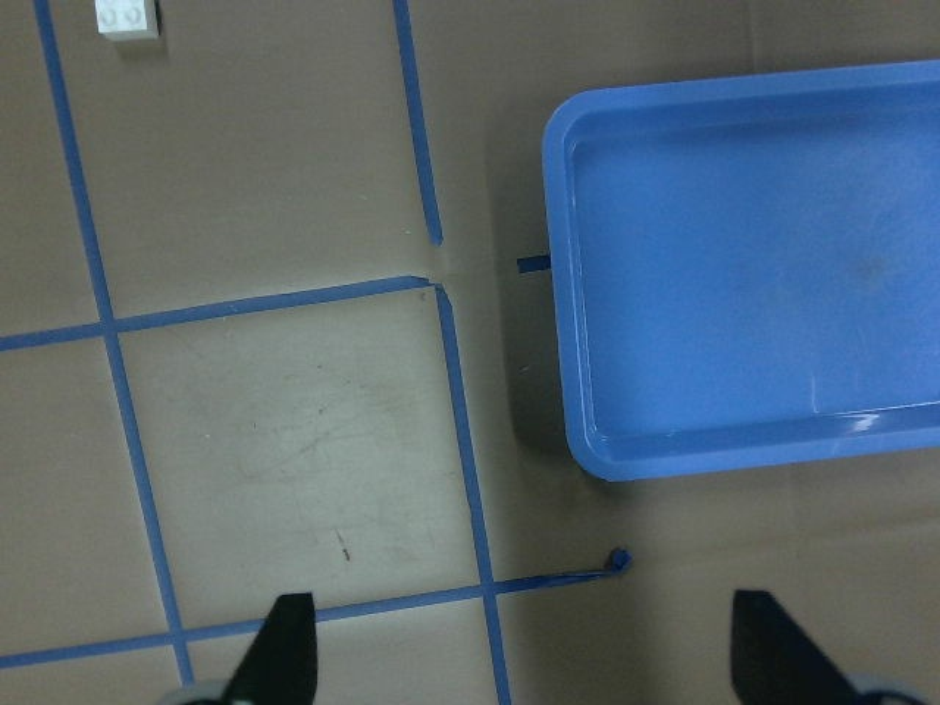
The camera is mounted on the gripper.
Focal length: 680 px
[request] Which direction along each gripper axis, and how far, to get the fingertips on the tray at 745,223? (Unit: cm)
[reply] right by 18.2 cm; up by 11.6 cm; forward by 34.1 cm
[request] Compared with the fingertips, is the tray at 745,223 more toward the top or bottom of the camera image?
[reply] top
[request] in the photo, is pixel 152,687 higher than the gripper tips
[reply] no
